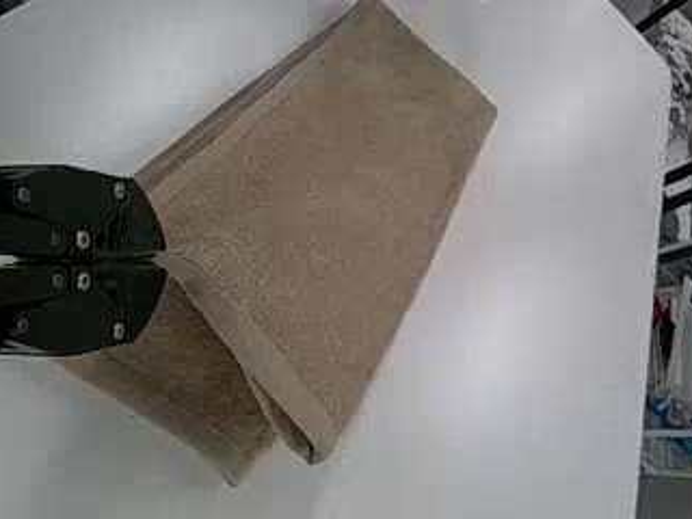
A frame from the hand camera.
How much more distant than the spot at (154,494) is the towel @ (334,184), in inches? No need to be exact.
About 4 inches.
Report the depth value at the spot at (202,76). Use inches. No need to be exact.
About 13 inches.
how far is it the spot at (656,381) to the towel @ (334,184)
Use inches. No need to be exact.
About 69 inches.
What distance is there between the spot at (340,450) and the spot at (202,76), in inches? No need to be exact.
About 11 inches.
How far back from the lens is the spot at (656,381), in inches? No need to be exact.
About 64 inches.
